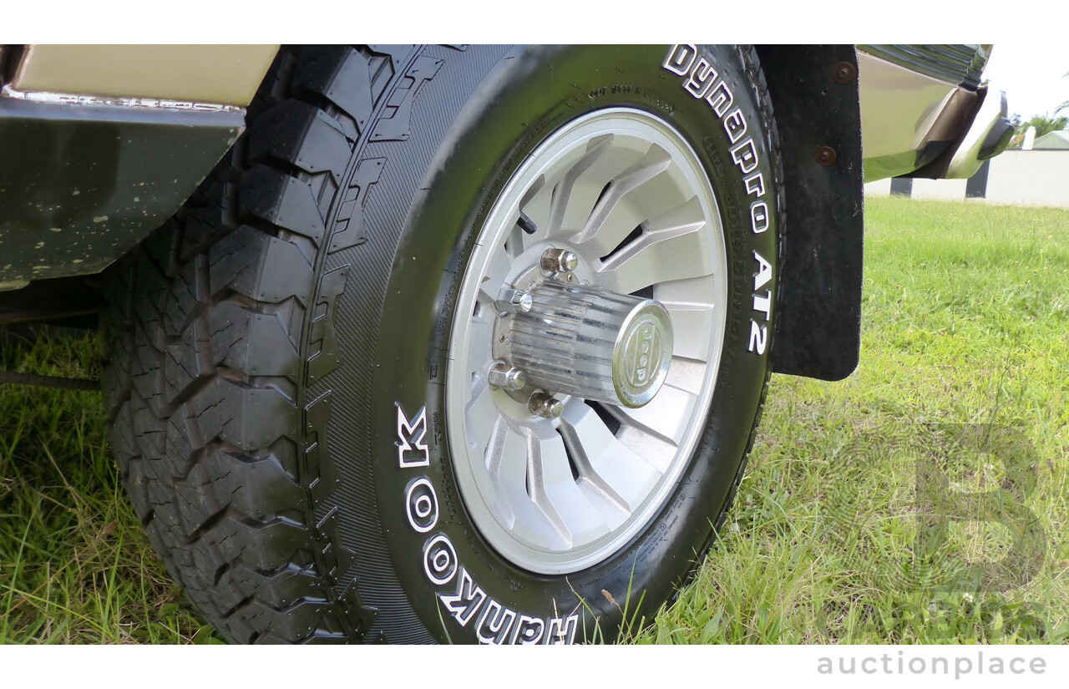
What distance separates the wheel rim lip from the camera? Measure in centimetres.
Around 99.1 cm

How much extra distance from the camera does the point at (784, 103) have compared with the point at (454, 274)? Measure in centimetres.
Around 34.8 cm

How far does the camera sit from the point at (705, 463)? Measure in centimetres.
Around 129.7 cm

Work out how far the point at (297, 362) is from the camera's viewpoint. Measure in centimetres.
Around 89.0 cm

